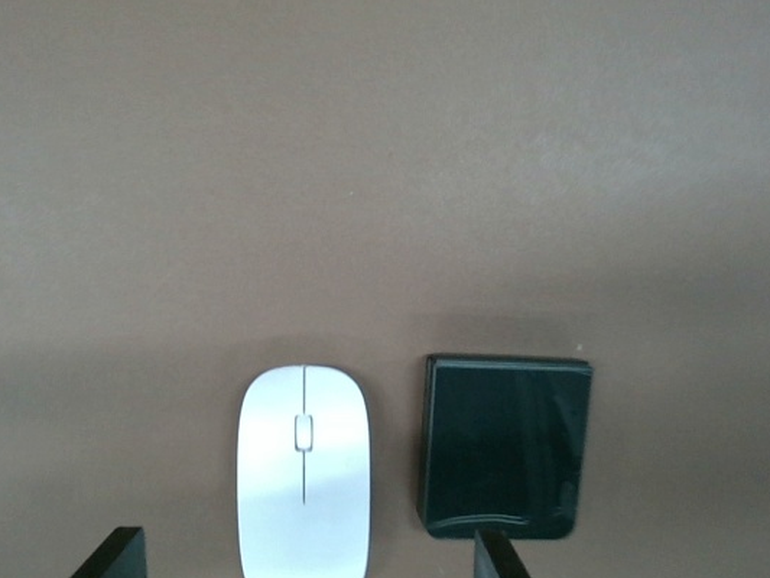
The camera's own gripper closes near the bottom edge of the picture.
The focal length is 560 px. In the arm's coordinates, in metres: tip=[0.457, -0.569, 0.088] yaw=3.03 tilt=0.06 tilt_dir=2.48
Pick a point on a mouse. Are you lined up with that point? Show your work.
Mouse: pixel (304, 424)
Where the gripper would land: (312, 480)
Gap right in the image ≈ -0.003 m
Gap up in the image ≈ 0.024 m
Image right, in the arm's axes = (cos(yaw), sin(yaw)) = (cos(3.03), sin(3.03)) = (-0.994, 0.111)
Image up, in the arm's axes = (-sin(yaw), cos(yaw)) = (-0.111, -0.994)
Move = gap right × image right + gap up × image up = -0.003 × (-0.994, 0.111) + 0.024 × (-0.111, -0.994) = (0.000, -0.024) m
New position = tip + move = (0.457, -0.569) + (0.000, -0.024) = (0.457, -0.593) m
Length of the move = √(0.000² + (-0.024)²) = 0.024 m
Lined up (within 0.02 m)? 0.024 ≥ 0.02, so no
